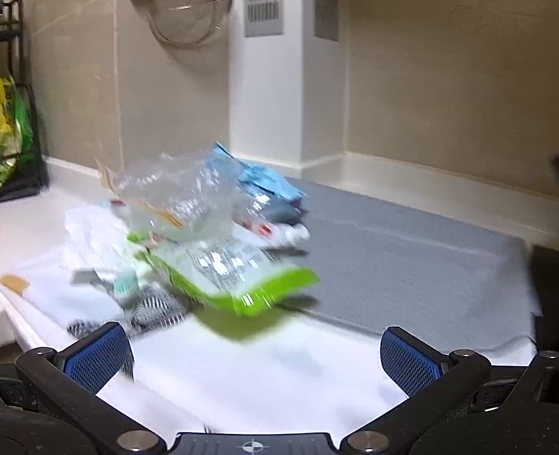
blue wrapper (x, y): (262, 182)
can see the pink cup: No.
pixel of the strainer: (190, 2)
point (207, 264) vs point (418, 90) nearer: Point (207, 264).
